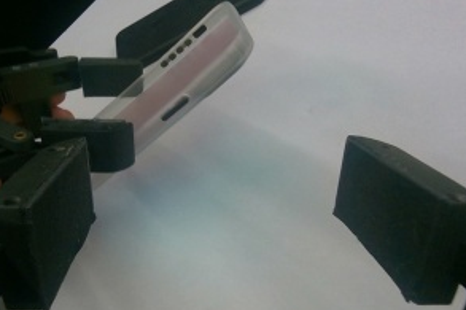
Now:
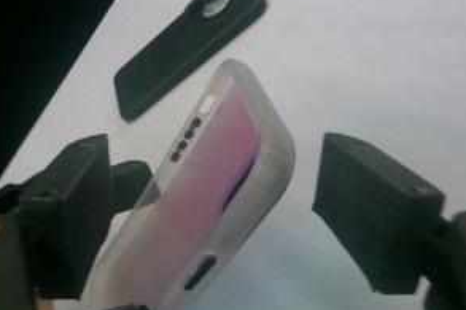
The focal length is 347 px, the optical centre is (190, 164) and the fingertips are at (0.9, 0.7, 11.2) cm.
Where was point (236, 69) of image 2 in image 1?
[231, 10]
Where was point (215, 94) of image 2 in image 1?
[209, 25]
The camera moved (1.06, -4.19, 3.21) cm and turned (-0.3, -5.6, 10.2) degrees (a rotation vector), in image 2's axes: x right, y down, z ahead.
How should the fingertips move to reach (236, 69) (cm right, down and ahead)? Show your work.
Match in image 1: (231, 10)
Lens distortion: small
With the camera's turn undone = (231, 10) rotated by (0.3, 5.6, -10.2) degrees = (237, -2)
Parallax in y = -2 - 69 = -71 px
Pixels from centre = -2 - 164 = -166 px
Depth = (focal length * move down - pixels from centre * move ahead) / parallax = (347 * (-4.19) - (-166) * 3.21) / (-71) = (-1453.93 - (-532.86)) / (-71) = -921.07 / (-71) = 13.0 cm
Right of the camera = (x - centre x) * depth / focal length = (236 - 190) * 13.0 / 347 = 1.7 cm
Down from the camera = (y - centre y) * depth / focal length = (69 - 164) * 13.0 / 347 = -3.6 cm
Offset = (right, down, depth) - fingertips = (1.7, -3.6, 13.0) - (0.9, 0.7, 11.2) = (0.8, -4.3, 1.8) cm
Is that point where the fingertips would close? no
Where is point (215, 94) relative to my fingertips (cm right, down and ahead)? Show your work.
Match in image 1: (209, 25)
Lens distortion: small
With the camera's turn undone = (209, 25) rotated by (0.3, 5.6, -10.2) degrees = (218, 18)
Parallax in y = 18 - 94 = -76 px
Pixels from centre = 18 - 164 = -146 px
Depth = (focal length * move down - pixels from centre * move ahead) / parallax = (347 * (-4.19) - (-146) * 3.21) / (-76) = (-1453.93 - (-468.66)) / (-76) = -985.27 / (-76) = 13.0 cm
Right of the camera = (x - centre x) * depth / focal length = (215 - 190) * 13.0 / 347 = 0.9 cm
Down from the camera = (y - centre y) * depth / focal length = (94 - 164) * 13.0 / 347 = -2.6 cm
Offset = (right, down, depth) - fingertips = (0.9, -2.6, 13.0) - (0.9, 0.7, 11.2) = (0.0, -3.3, 1.8) cm
Is that point where the fingertips would close? no
